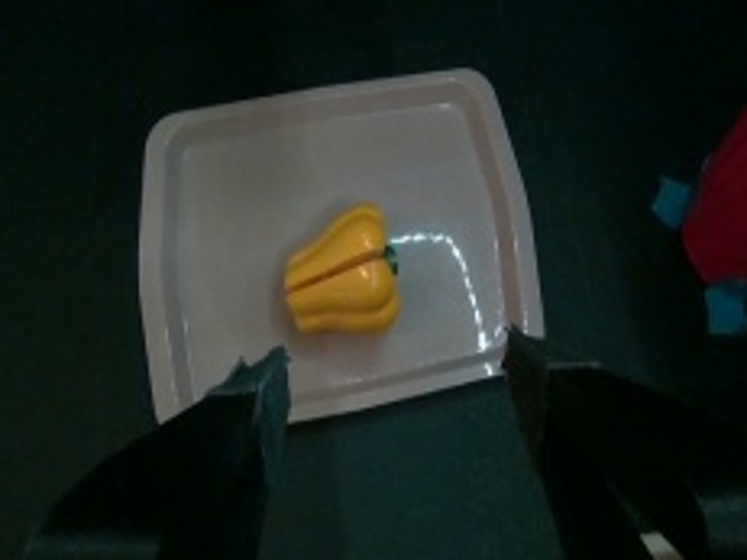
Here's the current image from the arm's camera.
Prompt: Check the length of the tray. I need it in millimeters. Digits only.
Response: 228

Prompt: Need depth of the tray from the camera. I need it in millimeters. Digits only.
Response: 308

